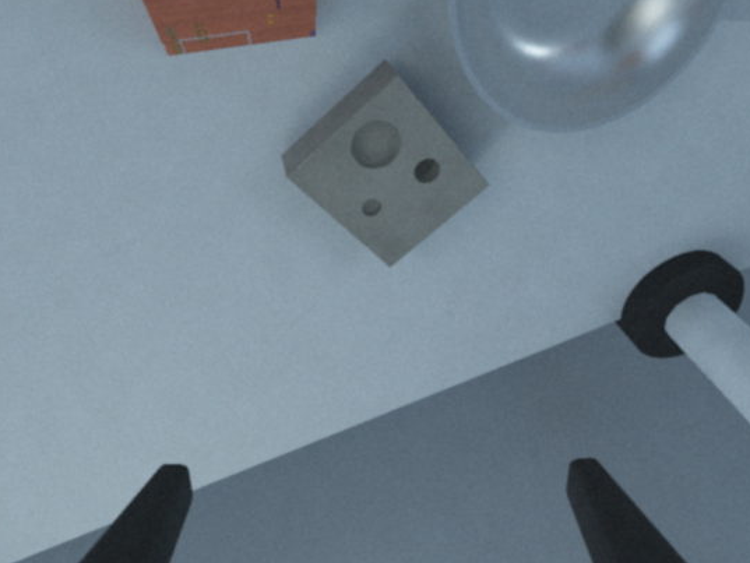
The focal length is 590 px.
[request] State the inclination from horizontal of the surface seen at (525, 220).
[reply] 0 degrees
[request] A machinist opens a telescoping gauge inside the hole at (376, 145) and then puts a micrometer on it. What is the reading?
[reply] 25 mm
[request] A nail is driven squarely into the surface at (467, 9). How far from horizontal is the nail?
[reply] 42 degrees
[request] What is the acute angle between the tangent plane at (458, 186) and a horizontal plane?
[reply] 0 degrees
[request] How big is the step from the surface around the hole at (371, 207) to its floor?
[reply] 4 mm
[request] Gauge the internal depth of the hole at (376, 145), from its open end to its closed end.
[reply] 6 mm
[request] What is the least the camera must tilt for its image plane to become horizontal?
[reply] 40 degrees
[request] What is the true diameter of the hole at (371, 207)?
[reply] 11 mm
